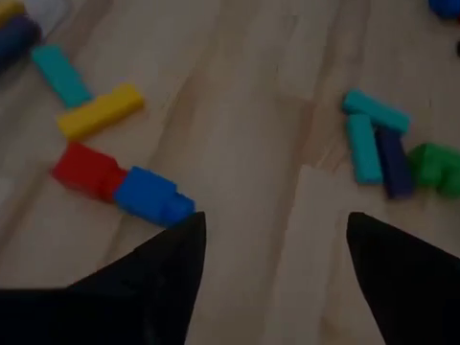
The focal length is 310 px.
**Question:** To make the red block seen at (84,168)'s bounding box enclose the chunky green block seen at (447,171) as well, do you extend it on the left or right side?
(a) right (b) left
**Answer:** (a) right

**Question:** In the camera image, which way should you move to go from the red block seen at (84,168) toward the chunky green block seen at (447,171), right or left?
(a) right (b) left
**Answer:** (a) right

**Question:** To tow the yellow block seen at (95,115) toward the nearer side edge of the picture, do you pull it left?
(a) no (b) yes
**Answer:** (b) yes

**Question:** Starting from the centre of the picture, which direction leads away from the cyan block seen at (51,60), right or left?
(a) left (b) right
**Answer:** (b) right

